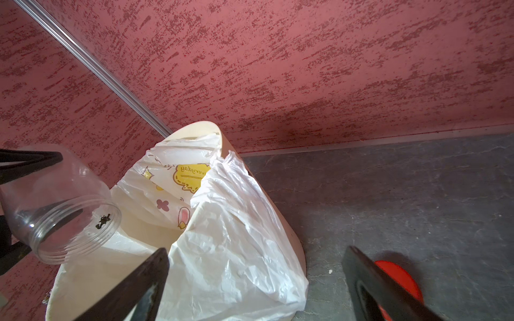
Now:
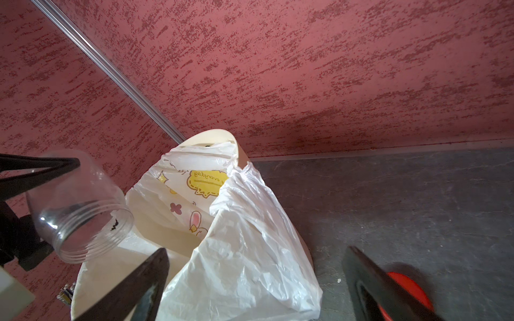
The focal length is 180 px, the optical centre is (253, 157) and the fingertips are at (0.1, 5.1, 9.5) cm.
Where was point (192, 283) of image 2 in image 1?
[171, 280]
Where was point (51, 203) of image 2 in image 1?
[28, 200]
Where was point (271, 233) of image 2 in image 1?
[255, 224]
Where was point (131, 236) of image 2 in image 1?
[114, 235]
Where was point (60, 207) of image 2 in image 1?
[38, 204]
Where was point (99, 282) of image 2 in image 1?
[81, 284]
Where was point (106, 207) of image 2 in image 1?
[90, 203]
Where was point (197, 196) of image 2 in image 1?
[184, 192]
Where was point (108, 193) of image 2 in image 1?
[92, 188]
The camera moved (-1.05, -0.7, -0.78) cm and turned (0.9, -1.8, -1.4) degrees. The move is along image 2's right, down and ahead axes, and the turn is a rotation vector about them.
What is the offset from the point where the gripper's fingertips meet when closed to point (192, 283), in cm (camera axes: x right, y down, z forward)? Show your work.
In image 1: (171, 280)
Lens distortion: small
Without the rotation = (171, 280) rotated by (-0.9, 1.8, 1.4) degrees = (174, 280)
Parallax in x = 174 - 192 = -18 px
Pixels from centre = 174 - 253 = -79 px
Depth = (focal length * move right - pixels from centre * move ahead) / parallax = (180 * (-1.05) - (-79) * (-0.78)) / (-18) = (-189 - 61.62) / (-18) = -250.62 / (-18) = 13.9 cm
Right of the camera: about -4.8 cm
Down from the camera: about 9.1 cm
From the fingertips = (right, down, depth) - fingertips = (-4.8, 9.1, 13.9) - (0.1, 5.1, 9.5) = (-4.9, 4.0, 4.4) cm
Between the fingers? no
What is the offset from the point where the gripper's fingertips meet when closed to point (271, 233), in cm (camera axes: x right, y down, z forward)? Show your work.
In image 1: (255, 224)
Lens distortion: small
Without the rotation = (255, 224) rotated by (-0.9, 1.8, 1.4) degrees = (259, 227)
Parallax in x = 259 - 271 = -12 px
Pixels from centre = 259 - 253 = 6 px
Depth = (focal length * move right - pixels from centre * move ahead) / parallax = (180 * (-1.05) - 6 * (-0.78)) / (-12) = (-189 - (-4.68)) / (-12) = -184.32 / (-12) = 15.4 cm
Right of the camera: about 1.5 cm
Down from the camera: about 6.0 cm
From the fingertips = (right, down, depth) - fingertips = (1.5, 6.0, 15.4) - (0.1, 5.1, 9.5) = (1.4, 0.9, 5.9) cm
Between the fingers? no
